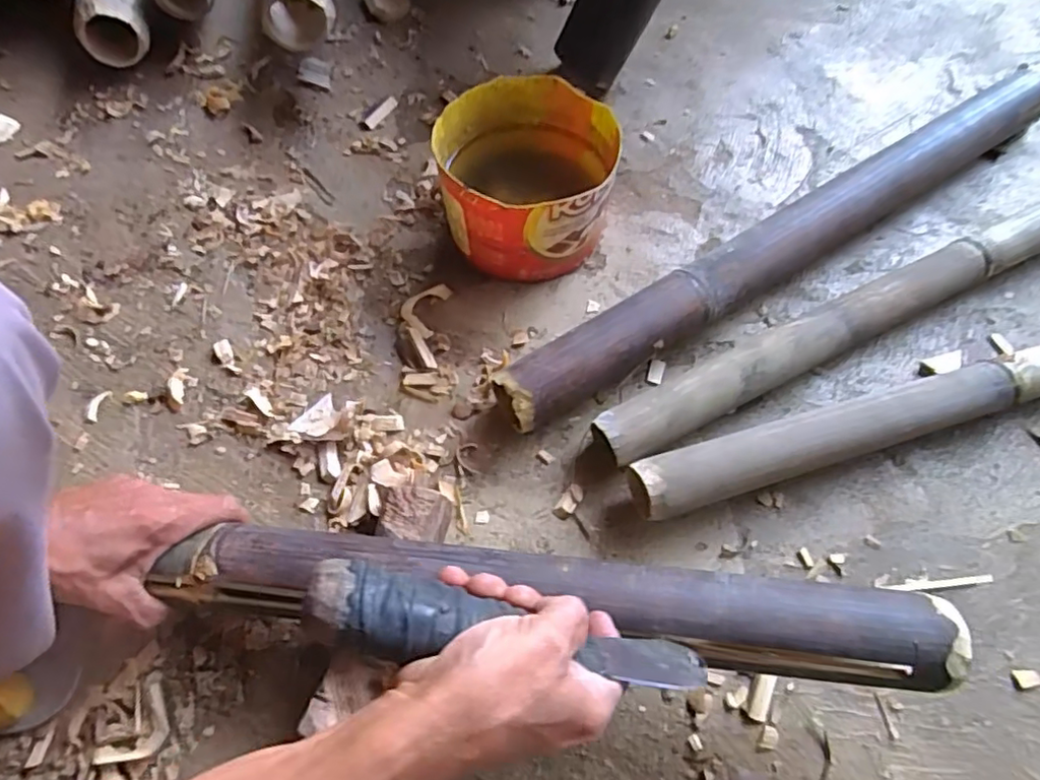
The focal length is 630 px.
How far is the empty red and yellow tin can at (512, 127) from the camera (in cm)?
56.8
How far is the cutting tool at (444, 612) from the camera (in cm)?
29.6
